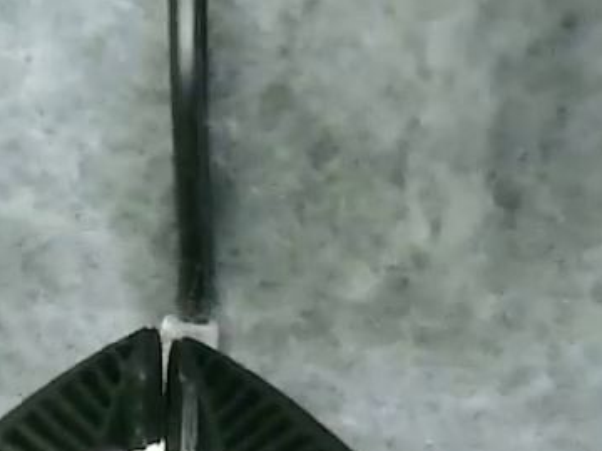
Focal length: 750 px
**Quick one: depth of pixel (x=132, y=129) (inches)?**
4.5 in

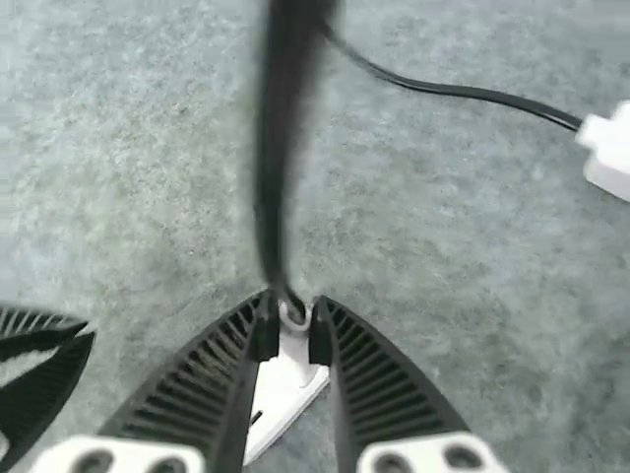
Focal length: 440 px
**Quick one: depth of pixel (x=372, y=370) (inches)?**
3.9 in

